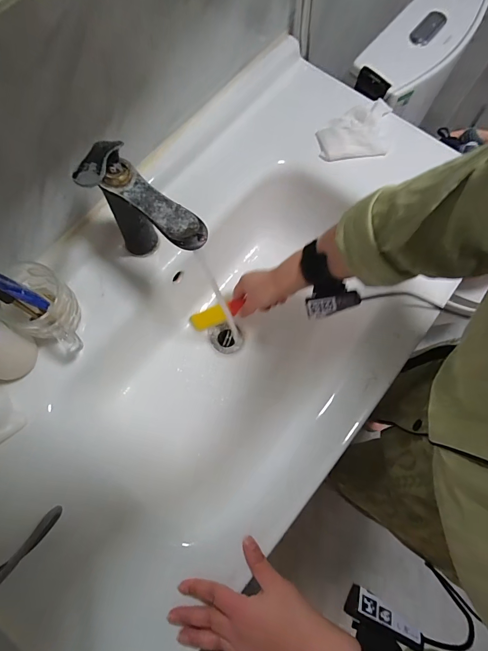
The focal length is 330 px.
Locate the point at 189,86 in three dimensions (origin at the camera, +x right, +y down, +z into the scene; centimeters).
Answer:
(-8.3, -34.6, 52.3)

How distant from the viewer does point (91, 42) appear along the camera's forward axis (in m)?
0.371

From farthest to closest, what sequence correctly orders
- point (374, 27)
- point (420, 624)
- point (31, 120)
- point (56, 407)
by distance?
point (374, 27), point (420, 624), point (56, 407), point (31, 120)

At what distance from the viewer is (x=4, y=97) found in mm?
329

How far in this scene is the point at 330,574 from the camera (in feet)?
3.389

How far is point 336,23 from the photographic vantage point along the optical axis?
103.6 cm

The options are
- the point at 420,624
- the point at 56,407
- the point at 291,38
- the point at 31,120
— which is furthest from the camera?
the point at 420,624

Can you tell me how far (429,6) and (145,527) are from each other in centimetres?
112.9

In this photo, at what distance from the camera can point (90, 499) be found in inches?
17.59

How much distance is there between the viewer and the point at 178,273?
53.7 centimetres

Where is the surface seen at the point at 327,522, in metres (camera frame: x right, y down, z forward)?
(0.299, 0.730, 1.166)

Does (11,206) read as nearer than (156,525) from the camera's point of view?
Yes

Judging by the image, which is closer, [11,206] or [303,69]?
[11,206]

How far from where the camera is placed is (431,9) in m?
0.777

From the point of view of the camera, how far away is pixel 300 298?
0.593m

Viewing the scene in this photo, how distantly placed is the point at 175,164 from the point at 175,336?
28.2 centimetres

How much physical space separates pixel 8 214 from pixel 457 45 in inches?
35.64

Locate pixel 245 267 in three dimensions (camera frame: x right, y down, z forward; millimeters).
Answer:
(-1, -105, 659)

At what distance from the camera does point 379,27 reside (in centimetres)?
111.6

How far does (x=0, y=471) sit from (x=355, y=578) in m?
1.134

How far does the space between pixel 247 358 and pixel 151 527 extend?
318 millimetres

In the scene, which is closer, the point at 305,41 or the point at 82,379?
the point at 82,379

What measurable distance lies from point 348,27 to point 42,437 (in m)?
1.325
